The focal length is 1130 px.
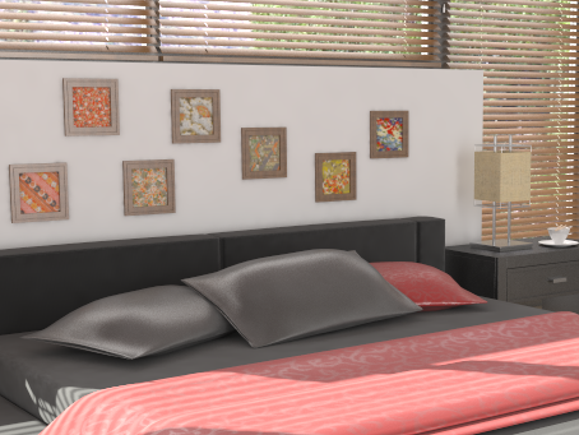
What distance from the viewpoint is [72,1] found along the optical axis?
4312 mm

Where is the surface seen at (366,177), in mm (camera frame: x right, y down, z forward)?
(326, -166, 4763)

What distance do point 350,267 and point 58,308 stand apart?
3.26ft

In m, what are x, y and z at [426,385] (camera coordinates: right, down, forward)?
(0.34, 0.42, 2.80)

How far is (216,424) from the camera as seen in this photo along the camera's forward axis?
8.25 ft

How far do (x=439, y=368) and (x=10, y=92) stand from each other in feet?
6.03

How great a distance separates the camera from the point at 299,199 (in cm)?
459

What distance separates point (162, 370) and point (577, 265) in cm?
230

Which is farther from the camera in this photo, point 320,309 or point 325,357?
point 320,309

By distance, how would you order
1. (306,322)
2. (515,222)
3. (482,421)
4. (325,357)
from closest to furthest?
(482,421), (325,357), (306,322), (515,222)

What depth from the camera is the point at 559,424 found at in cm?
262

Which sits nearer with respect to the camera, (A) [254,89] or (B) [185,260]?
(B) [185,260]

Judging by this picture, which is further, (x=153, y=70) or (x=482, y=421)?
(x=153, y=70)

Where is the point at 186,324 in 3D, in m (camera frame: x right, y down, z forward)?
(-0.31, 0.33, 3.50)

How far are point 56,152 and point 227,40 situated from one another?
987mm

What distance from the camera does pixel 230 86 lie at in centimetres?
439

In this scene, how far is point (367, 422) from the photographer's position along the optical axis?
2.49 m

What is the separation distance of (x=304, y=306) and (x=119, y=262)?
2.42 feet

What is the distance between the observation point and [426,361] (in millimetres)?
3164

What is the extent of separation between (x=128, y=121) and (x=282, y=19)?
0.97m

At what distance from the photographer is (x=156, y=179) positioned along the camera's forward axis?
4255mm

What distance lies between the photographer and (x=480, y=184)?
4.88 meters

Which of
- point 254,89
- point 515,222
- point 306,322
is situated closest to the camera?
point 306,322
